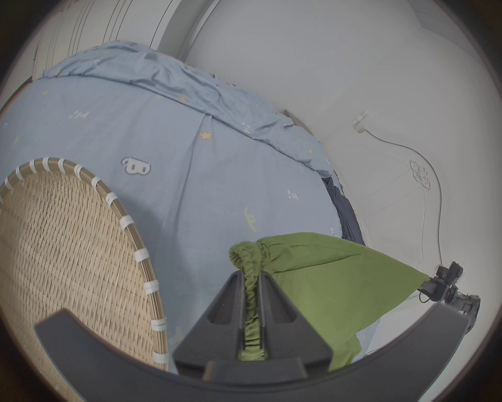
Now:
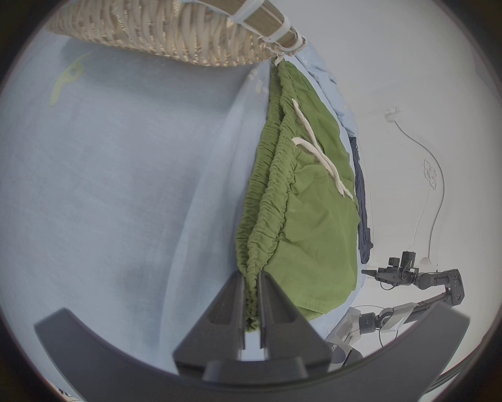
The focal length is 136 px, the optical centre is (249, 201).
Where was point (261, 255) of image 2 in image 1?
moved
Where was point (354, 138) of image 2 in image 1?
[329, 178]
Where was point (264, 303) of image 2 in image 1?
on the gripper
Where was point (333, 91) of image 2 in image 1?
[291, 142]
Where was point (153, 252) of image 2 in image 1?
out of view
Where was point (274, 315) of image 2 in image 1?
on the gripper
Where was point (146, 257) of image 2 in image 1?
out of view
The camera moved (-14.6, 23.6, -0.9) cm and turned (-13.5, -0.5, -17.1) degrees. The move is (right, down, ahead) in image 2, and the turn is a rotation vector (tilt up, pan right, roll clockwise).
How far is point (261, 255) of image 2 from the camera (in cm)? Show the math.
Same point in image 1: it moved, so can't triangulate
Estimated depth ≈ 8.6 cm
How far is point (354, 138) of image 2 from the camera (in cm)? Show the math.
Same point in image 1: (329, 178)
Lens distortion: too large to triangulate
Estimated depth ≈ 64.4 cm
